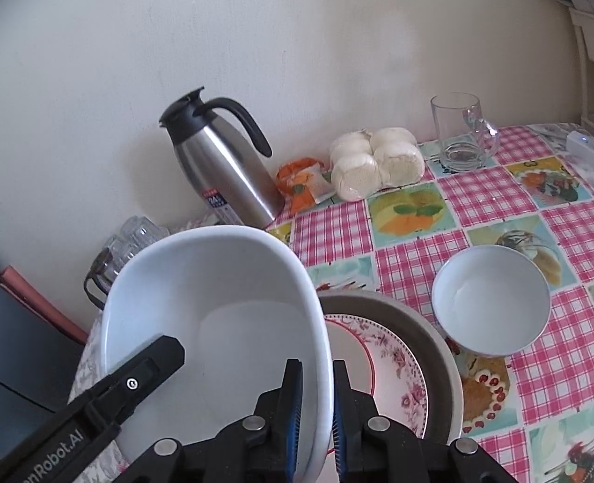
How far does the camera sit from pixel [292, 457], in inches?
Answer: Estimated at 2.4 inches.
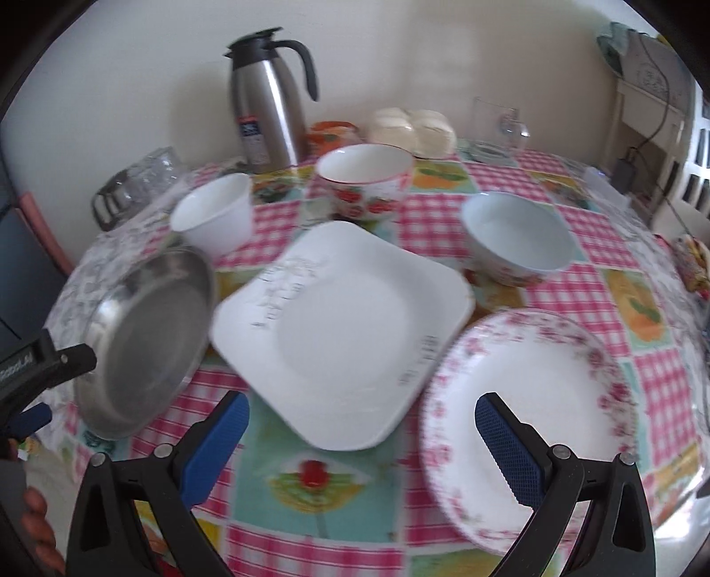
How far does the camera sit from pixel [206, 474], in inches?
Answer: Estimated at 2.5 inches.
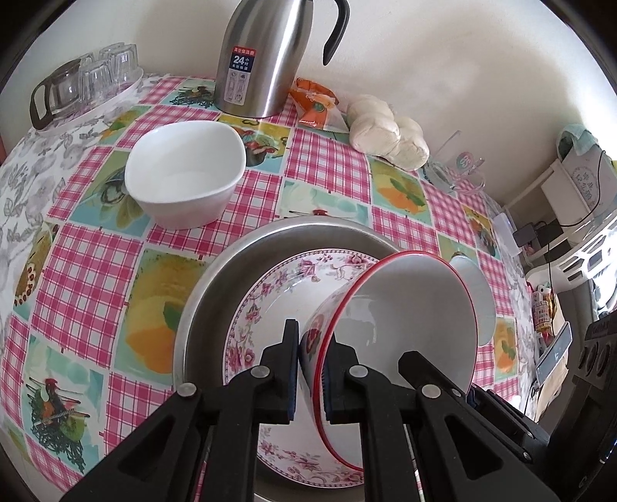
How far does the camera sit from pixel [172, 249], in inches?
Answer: Estimated at 7.7 inches.
